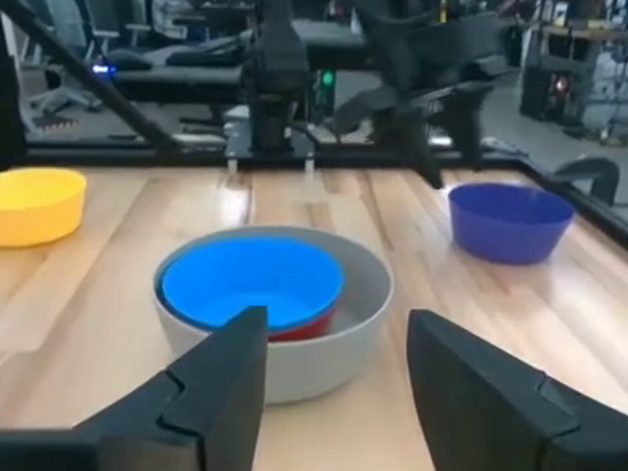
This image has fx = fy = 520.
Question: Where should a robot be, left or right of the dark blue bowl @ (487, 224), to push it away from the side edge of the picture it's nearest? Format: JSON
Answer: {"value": "right"}

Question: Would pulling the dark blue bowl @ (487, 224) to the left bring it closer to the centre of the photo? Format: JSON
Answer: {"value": "yes"}

